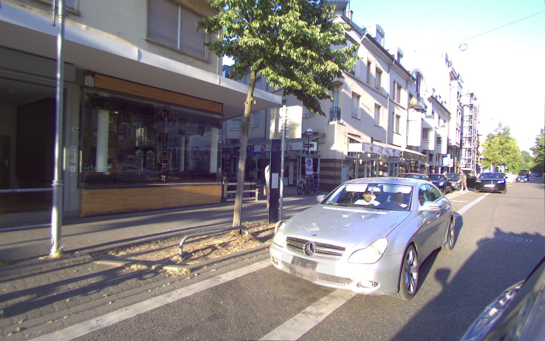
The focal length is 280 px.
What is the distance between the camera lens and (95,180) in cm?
741

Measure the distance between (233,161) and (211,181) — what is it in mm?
19813

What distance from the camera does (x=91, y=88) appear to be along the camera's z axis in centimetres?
731

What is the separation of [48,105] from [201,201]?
5.50 meters

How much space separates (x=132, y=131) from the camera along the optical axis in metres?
17.5

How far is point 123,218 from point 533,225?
36.6ft

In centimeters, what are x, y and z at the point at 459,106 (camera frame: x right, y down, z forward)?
(3024, -930, 4468)

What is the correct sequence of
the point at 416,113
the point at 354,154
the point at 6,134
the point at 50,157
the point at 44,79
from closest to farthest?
1. the point at 44,79
2. the point at 50,157
3. the point at 6,134
4. the point at 354,154
5. the point at 416,113

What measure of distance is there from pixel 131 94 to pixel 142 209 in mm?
3203

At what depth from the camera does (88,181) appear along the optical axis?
23.9 feet

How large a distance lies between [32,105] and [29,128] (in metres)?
0.76

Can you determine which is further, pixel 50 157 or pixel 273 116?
pixel 50 157

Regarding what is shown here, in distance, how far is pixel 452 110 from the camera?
1697 inches

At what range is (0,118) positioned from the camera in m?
10.1

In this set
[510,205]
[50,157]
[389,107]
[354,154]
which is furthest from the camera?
[389,107]

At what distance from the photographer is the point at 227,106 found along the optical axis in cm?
1138

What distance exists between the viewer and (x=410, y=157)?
26.5 m

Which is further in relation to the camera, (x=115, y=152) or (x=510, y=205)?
(x=115, y=152)

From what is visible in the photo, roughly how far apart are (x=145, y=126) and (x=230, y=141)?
41.8 ft

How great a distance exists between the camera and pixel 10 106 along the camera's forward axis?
10282 millimetres

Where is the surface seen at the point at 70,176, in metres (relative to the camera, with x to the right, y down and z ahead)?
(-4.98, 0.22, 7.08)

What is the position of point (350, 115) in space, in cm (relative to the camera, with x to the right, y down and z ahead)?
(536, -328, 1853)

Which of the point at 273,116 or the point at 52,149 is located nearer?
the point at 273,116
